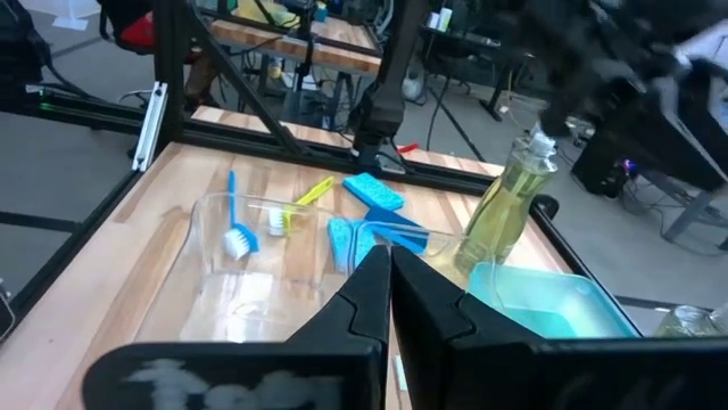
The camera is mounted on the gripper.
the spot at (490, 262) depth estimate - 49 centimetres
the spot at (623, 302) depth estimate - 232 centimetres
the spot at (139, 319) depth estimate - 37 centimetres
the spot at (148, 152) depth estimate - 58 centimetres
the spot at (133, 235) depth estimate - 46 centimetres
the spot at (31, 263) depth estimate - 39 centimetres
